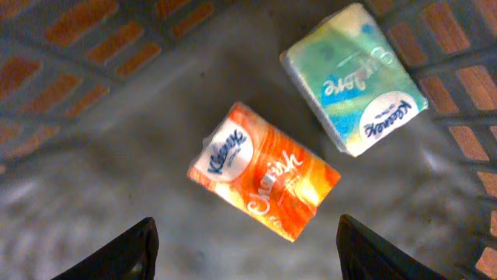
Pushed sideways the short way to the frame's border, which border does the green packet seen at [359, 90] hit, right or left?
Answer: Right
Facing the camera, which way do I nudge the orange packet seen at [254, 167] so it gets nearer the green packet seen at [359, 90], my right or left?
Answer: Left
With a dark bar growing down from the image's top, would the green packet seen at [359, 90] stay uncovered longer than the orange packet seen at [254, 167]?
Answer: No
